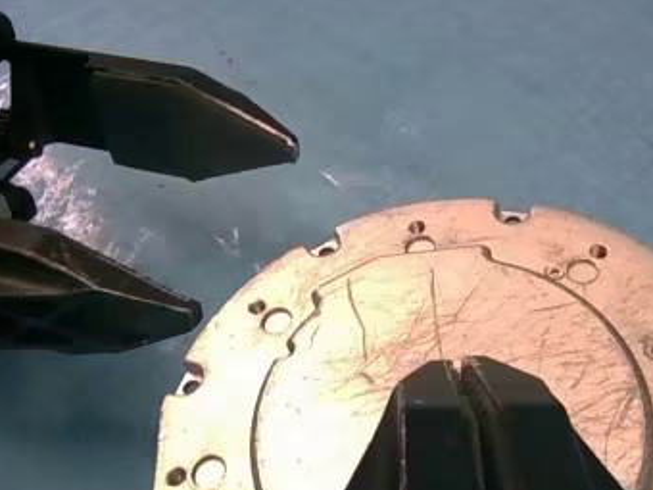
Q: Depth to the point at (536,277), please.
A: ~12.0 centimetres
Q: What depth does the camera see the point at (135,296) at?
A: ~13.9 centimetres
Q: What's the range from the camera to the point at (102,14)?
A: ~32.9 centimetres
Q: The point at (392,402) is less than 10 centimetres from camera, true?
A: yes
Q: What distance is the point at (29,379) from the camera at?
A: ~20.0 centimetres
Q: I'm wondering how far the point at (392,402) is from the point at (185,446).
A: ~4.5 centimetres
